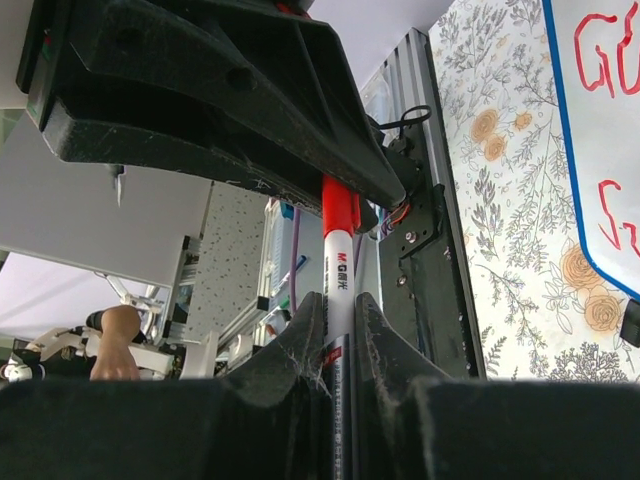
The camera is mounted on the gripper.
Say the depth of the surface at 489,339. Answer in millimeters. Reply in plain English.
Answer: In this image, the depth of the surface at 489,339 is roughly 389 mm.
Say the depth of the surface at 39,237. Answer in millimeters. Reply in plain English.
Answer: In this image, the depth of the surface at 39,237 is roughly 2114 mm.
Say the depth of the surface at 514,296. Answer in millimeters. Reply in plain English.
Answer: In this image, the depth of the surface at 514,296 is roughly 379 mm.
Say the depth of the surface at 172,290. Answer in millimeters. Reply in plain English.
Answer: In this image, the depth of the surface at 172,290 is roughly 2309 mm.
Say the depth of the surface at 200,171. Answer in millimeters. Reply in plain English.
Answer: In this image, the depth of the surface at 200,171 is roughly 166 mm.
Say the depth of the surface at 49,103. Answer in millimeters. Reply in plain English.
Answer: In this image, the depth of the surface at 49,103 is roughly 136 mm.
